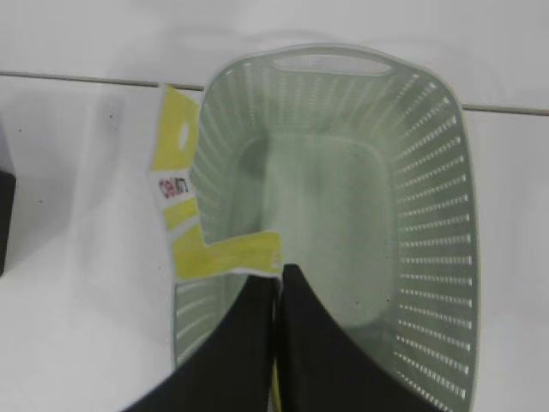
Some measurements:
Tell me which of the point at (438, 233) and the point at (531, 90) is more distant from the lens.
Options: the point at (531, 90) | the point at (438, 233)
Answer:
the point at (531, 90)
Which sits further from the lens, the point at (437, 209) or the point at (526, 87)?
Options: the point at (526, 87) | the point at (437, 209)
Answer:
the point at (526, 87)
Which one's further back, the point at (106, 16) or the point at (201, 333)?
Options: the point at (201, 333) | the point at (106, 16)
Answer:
the point at (106, 16)
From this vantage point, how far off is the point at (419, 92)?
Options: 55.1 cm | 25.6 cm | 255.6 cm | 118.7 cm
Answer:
25.6 cm
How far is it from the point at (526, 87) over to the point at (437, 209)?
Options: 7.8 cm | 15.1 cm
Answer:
15.1 cm
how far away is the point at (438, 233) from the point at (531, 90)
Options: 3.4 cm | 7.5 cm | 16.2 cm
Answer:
16.2 cm
